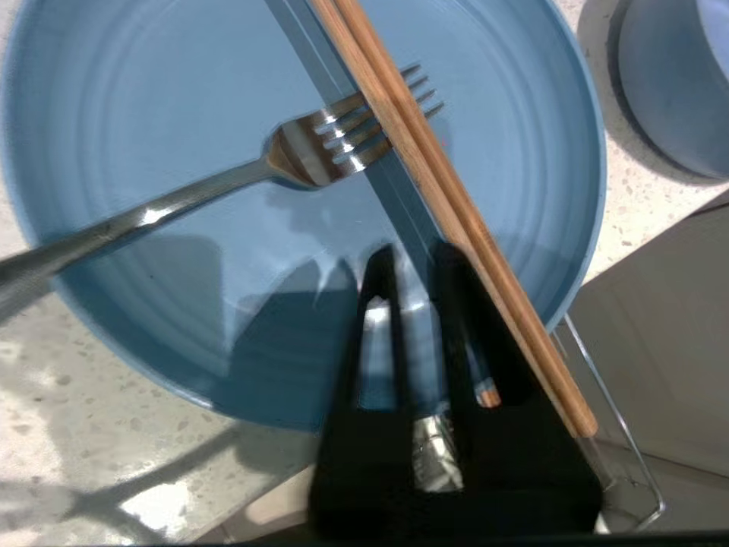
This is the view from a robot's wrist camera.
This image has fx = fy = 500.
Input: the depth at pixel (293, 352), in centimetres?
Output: Approximately 16.4cm.
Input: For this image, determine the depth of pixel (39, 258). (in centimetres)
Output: I'd say 13.4cm.
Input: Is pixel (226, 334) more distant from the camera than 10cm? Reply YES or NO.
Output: YES.
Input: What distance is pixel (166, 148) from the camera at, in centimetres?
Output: Maybe 17.0cm.
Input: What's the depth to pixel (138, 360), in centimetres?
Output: Approximately 13.5cm.
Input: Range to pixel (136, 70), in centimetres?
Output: About 17.1cm from the camera.
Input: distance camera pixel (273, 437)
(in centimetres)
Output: About 16.9cm.
